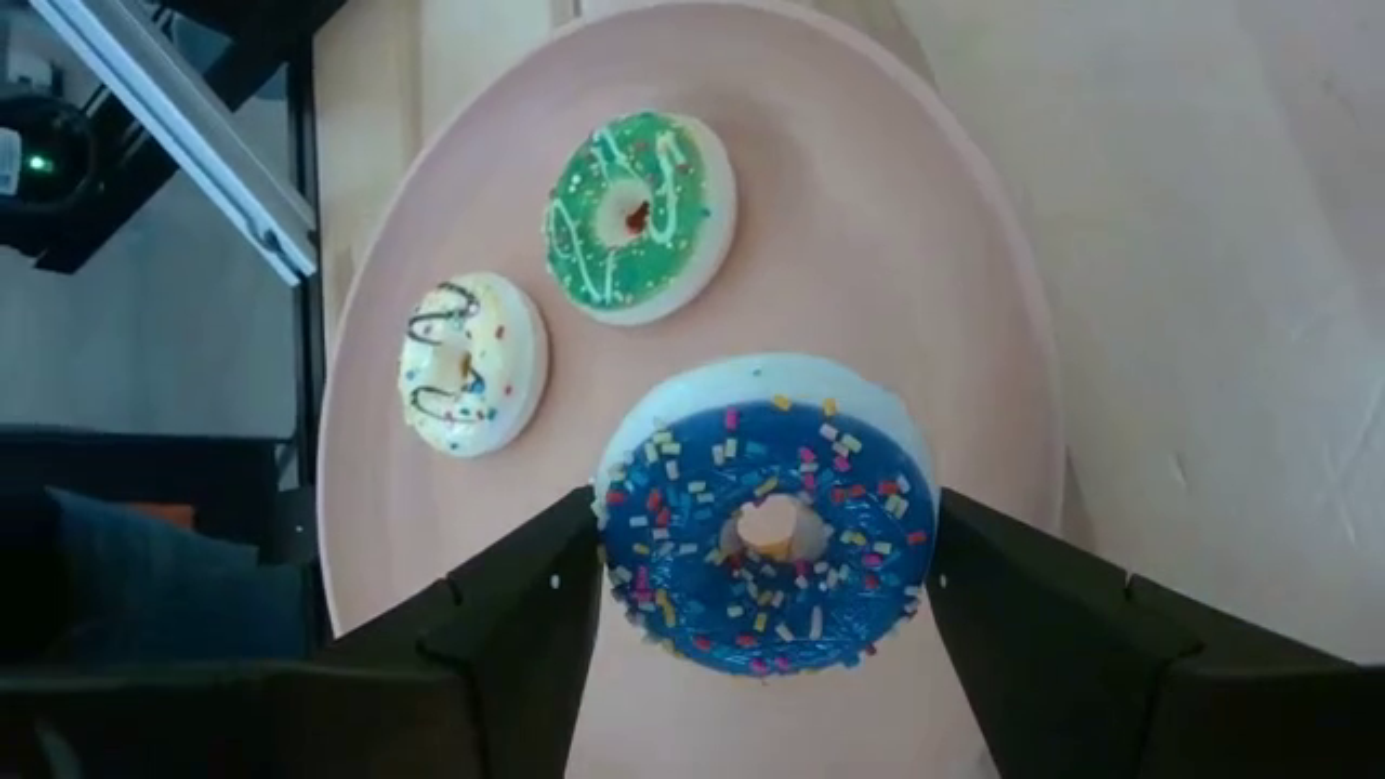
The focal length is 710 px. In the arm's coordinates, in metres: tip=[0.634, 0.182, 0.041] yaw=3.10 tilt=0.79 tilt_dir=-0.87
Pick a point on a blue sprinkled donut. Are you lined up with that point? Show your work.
Blue sprinkled donut: pixel (758, 615)
Spot straight below the gripper: (763, 513)
Offset right in the image ~ 0.005 m
Offset up in the image ~ -0.015 m
Image right, in the arm's axes = (cos(yaw), sin(yaw)) = (cos(3.10), sin(3.10)) = (-0.999, 0.042)
Image up, in the arm's axes = (-sin(yaw), cos(yaw)) = (-0.042, -0.999)
Move = offset right * image right + offset up * image up = 0.005 * (-0.999, 0.042) + (-0.015) * (-0.042, -0.999) = (-0.004, 0.015) m
Target = tip + move = (0.634, 0.182) + (-0.004, 0.015) = (0.630, 0.197) m
Length of the move = sqrt((-0.004)**2 + 0.015**2) = 0.016 m
Lined up (within 0.02 m)? 0.016 < 0.02, so yes
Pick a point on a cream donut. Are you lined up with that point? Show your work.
Cream donut: pixel (472, 355)
Spot straight below the gripper: (763, 513)
Offset right in the image ~ -0.090 m
Offset up in the image ~ 0.039 m
Image right, in the arm's axes = (cos(yaw), sin(yaw)) = (cos(3.10), sin(3.10)) = (-0.999, 0.042)
Image up, in the arm's axes = (-sin(yaw), cos(yaw)) = (-0.042, -0.999)
Move = offset right * image right + offset up * image up = -0.090 * (-0.999, 0.042) + 0.039 * (-0.042, -0.999) = (0.088, -0.043) m
Target = tip + move = (0.634, 0.182) + (0.088, -0.043) = (0.722, 0.139) m
Length of the move = sqrt(0.088**2 + (-0.043)**2) = 0.098 m
Lined up (within 0.02 m)? 0.098 >= 0.02, so no
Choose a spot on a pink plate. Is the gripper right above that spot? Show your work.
Pink plate: pixel (877, 280)
Spot straight below the gripper: (763, 513)
Offset right in the image ~ 0.011 m
Offset up in the image ~ 0.043 m
Image right, in the arm's axes = (cos(yaw), sin(yaw)) = (cos(3.10), sin(3.10)) = (-0.999, 0.042)
Image up, in the arm's axes = (-sin(yaw), cos(yaw)) = (-0.042, -0.999)
Move = offset right * image right + offset up * image up = 0.011 * (-0.999, 0.042) + 0.043 * (-0.042, -0.999) = (-0.013, -0.042) m
Target = tip + move = (0.634, 0.182) + (-0.013, -0.042) = (0.621, 0.140) m
Length of the move = sqrt((-0.013)**2 + (-0.042)**2) = 0.044 m
Lined up (within 0.02 m)? 0.044 >= 0.02, so no
